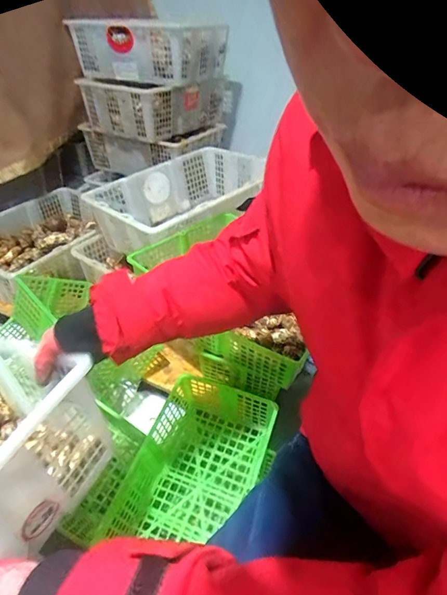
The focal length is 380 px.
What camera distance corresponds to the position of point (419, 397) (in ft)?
0.568

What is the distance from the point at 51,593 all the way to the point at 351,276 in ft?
2.398

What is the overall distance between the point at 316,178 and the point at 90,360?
343 mm

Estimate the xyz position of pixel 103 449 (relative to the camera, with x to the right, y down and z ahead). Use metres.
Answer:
(-0.163, 0.208, 0.520)

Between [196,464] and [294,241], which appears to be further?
[196,464]

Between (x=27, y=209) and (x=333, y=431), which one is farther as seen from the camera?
(x=27, y=209)

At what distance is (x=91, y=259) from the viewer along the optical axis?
1045 millimetres

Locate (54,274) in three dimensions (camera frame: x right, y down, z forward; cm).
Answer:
(-44.9, -6.0, 101.5)

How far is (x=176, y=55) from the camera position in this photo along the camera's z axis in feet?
3.743

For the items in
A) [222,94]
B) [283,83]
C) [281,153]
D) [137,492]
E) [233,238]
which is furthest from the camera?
[283,83]

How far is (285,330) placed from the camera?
0.811 metres

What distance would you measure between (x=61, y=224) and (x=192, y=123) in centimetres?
56.1

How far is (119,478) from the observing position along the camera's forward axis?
31.72 inches

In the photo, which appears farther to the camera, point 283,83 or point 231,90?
point 283,83

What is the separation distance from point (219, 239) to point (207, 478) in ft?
1.609

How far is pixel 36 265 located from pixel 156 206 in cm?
37.8

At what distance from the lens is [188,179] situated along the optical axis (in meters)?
1.196

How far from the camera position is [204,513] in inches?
27.46

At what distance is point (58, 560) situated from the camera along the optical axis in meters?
0.665

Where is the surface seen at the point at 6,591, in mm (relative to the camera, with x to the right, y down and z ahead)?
(-145, 196, 254)

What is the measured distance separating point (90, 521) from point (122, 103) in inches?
46.20

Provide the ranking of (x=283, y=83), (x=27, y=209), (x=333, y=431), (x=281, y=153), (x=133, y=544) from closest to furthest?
(x=133, y=544)
(x=281, y=153)
(x=333, y=431)
(x=27, y=209)
(x=283, y=83)

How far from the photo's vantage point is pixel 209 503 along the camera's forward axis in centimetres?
70.9
